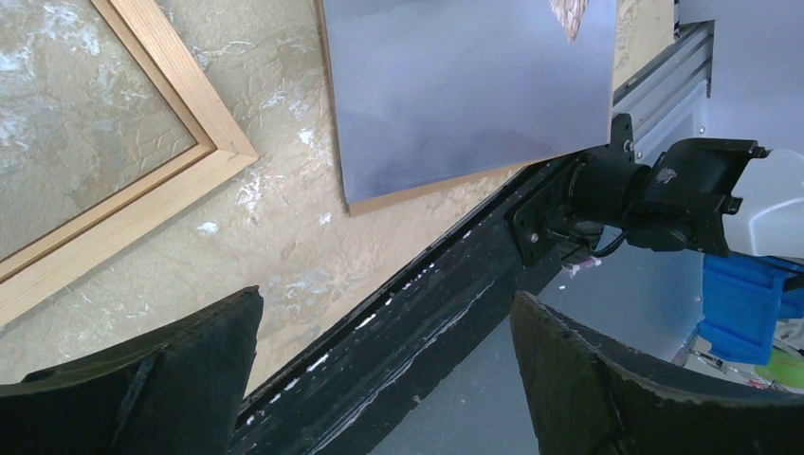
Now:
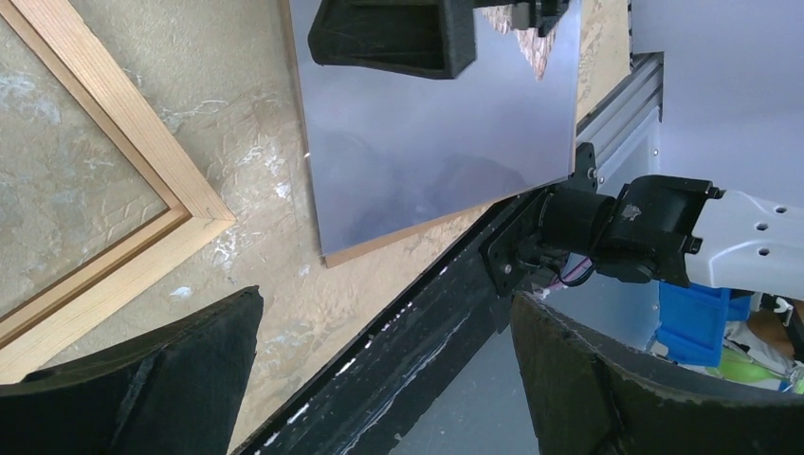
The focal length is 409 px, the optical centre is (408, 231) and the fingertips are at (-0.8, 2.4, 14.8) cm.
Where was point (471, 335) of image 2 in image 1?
[495, 304]
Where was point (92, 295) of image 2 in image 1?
[125, 215]
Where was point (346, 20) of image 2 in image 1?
out of view
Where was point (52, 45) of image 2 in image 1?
out of view
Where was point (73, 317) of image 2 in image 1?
[108, 234]
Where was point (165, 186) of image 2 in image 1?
[192, 118]
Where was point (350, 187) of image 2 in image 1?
[373, 137]
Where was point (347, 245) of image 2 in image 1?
[369, 196]
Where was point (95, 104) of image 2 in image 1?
[131, 35]
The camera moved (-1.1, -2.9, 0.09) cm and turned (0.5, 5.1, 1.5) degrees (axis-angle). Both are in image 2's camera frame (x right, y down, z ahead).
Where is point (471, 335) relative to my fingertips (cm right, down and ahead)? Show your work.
In image 1: (495, 304)
Lens distortion: small
Corrected for the turn = (495, 304) rotated by (-0.5, -5.1, -1.5) degrees = (460, 305)
Shift in y = 305 - 335 = -30 px
Pixels from centre = 305 - 231 = 74 px
Depth = (focal length * move down - pixels from centre * move ahead) / shift = (409 * (-2.9) - 74 * 0.09) / (-30) = (-1186.1 - 6.66) / (-30) = -1192.76 / (-30) = 39.8 cm
Right of the camera = (x - centre x) * depth / focal length = (471 - 408) * 39.8 / 409 = 6.1 cm
Down from the camera = (y - centre y) * depth / focal length = (335 - 231) * 39.8 / 409 = 10.1 cm
Offset = (right, down, depth) - fingertips = (6.1, 10.1, 39.8) - (-0.8, 2.4, 14.8) = (6.9, 7.7, 25.0) cm
Between the fingers? no
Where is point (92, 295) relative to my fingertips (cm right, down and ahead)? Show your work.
In image 1: (125, 215)
Lens distortion: small
Corrected for the turn = (125, 215) rotated by (-0.5, -5.1, -1.5) degrees = (67, 226)
Shift in y = 226 - 295 = -69 px
Pixels from centre = 226 - 231 = -5 px
Depth = (focal length * move down - pixels from centre * move ahead) / shift = (409 * (-2.9) - (-5) * 0.09) / (-69) = (-1186.1 - (-0.45)) / (-69) = -1185.65 / (-69) = 17.2 cm
Right of the camera ≈ -13.5 cm
Down from the camera ≈ 2.7 cm
Offset = (right, down, depth) - fingertips = (-13.5, 2.7, 17.2) - (-0.8, 2.4, 14.8) = (-12.7, 0.3, 2.4) cm
Between the fingers? no
